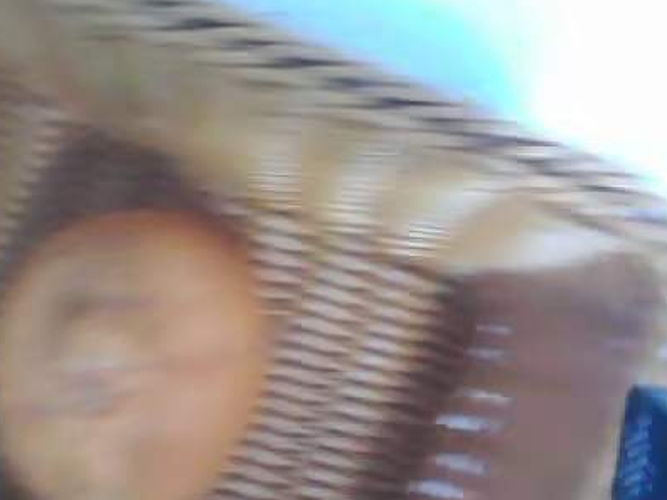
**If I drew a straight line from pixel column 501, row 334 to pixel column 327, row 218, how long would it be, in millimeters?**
57

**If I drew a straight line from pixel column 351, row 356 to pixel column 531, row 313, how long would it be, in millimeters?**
50

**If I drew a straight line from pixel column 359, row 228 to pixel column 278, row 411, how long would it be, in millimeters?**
56

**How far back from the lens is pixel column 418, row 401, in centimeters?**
24.2

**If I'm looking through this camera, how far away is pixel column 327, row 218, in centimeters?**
23.7

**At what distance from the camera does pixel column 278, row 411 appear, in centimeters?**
24.2

